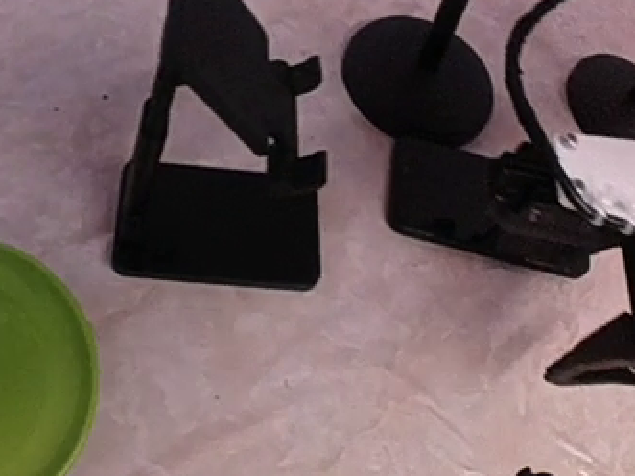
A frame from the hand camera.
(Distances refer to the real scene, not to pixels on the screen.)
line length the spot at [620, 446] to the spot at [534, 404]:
6.9 centimetres
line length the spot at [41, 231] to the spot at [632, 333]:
30.1 centimetres
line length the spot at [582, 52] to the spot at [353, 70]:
23.4 centimetres
